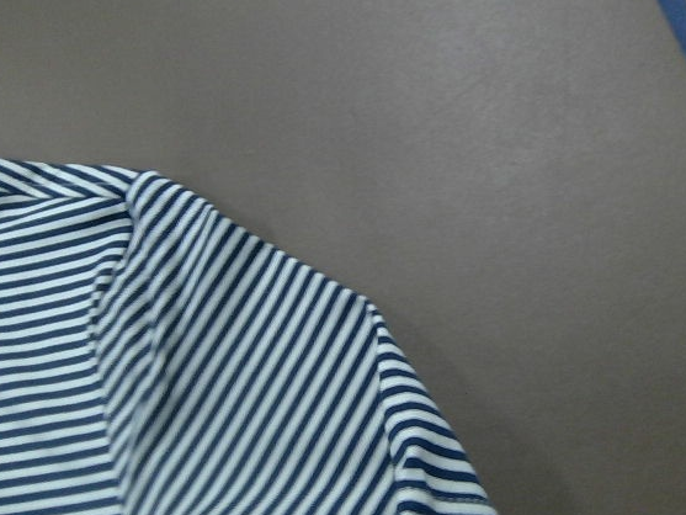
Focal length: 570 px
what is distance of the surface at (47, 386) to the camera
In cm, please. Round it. 24
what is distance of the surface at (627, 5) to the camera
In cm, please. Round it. 23
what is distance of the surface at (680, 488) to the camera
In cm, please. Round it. 19
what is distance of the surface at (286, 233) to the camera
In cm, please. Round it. 25
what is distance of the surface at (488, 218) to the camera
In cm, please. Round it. 23
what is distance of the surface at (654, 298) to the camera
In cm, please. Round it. 20
